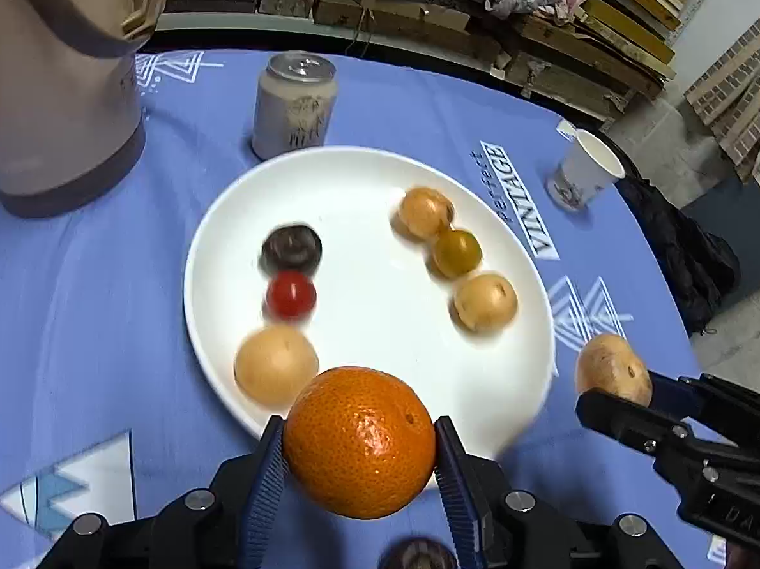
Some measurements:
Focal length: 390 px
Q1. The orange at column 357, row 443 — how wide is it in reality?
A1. Approximately 0.044 m.

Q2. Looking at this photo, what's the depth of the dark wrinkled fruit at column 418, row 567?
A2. Approximately 0.186 m.

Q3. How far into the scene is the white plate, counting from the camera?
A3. Approximately 0.270 m.

